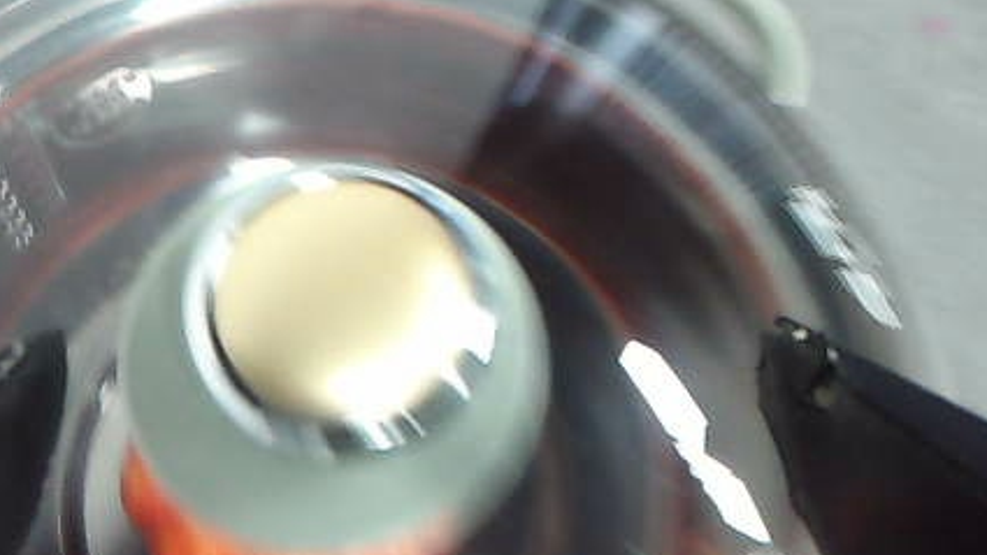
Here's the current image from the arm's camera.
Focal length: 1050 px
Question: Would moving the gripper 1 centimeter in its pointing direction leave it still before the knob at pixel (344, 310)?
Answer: Yes

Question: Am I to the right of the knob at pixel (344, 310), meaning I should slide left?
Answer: Yes

